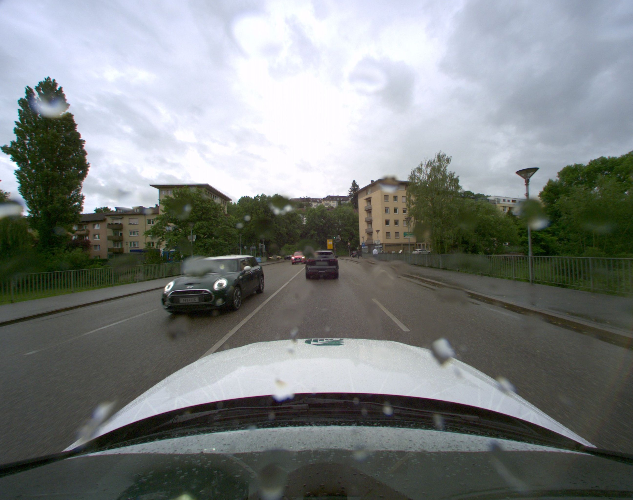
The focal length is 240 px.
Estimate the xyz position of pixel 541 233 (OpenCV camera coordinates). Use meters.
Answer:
(48.36, -3.31, 51.94)

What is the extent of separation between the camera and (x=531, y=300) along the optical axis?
6.16 m

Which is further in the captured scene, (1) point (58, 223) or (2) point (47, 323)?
(1) point (58, 223)

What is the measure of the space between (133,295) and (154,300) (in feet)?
7.36

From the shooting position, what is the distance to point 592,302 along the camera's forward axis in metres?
5.63

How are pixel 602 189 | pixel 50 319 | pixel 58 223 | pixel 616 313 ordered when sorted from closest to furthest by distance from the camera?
pixel 616 313 → pixel 50 319 → pixel 602 189 → pixel 58 223

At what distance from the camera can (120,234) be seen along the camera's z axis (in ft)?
205

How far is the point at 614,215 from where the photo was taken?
31551mm

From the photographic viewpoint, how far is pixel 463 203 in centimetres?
4164

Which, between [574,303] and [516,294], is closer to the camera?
[574,303]

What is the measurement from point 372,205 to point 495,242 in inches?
1053

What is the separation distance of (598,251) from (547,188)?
4076cm

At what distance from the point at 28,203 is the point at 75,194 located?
20.7 feet

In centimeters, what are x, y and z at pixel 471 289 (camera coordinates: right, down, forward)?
(502, 135, 791)

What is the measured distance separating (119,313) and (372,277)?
10.5m

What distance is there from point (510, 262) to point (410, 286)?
4509 mm

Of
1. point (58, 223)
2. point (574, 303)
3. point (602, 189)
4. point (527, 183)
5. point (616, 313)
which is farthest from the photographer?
point (58, 223)

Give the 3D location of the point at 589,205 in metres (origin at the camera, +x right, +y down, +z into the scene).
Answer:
(36.95, -5.79, 32.54)

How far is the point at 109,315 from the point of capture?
646cm

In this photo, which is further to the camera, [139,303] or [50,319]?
[139,303]

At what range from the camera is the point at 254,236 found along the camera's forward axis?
5233cm

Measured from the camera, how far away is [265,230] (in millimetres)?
61366

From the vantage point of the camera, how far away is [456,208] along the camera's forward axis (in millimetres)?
38759
